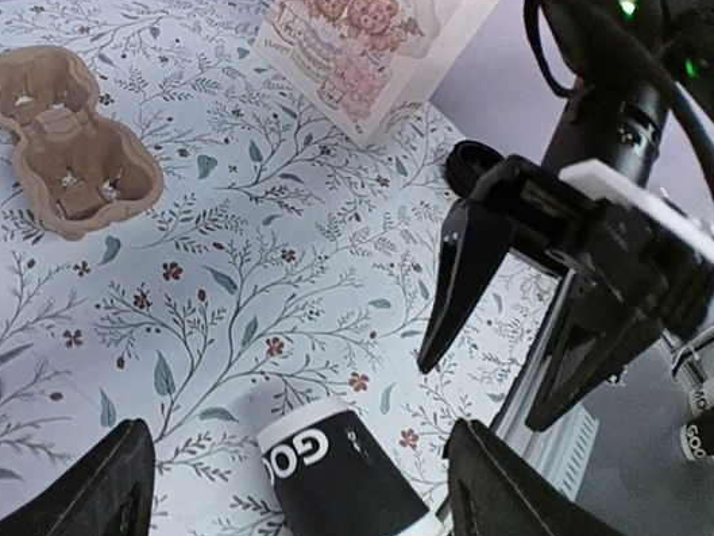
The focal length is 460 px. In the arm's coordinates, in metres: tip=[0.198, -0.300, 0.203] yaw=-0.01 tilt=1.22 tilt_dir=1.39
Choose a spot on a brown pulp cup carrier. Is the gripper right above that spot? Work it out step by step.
Brown pulp cup carrier: pixel (85, 173)
Where the gripper would land: (157, 504)
Gap right in the image: about -0.104 m
Gap up in the image: about 0.235 m
Image right, in the arm's axes = (cos(yaw), sin(yaw)) = (cos(-0.01), sin(-0.01)) = (1.000, -0.010)
Image up, in the arm's axes = (-sin(yaw), cos(yaw)) = (0.010, 1.000)
Move = gap right * image right + gap up * image up = -0.104 * (1.000, -0.010) + 0.235 * (0.010, 1.000) = (-0.102, 0.236) m
New position = tip + move = (0.198, -0.300) + (-0.102, 0.236) = (0.096, -0.064) m
Length of the move = sqrt((-0.102)^2 + 0.236^2) = 0.257 m
Lined up (within 0.02 m)? 0.257 >= 0.02, so no
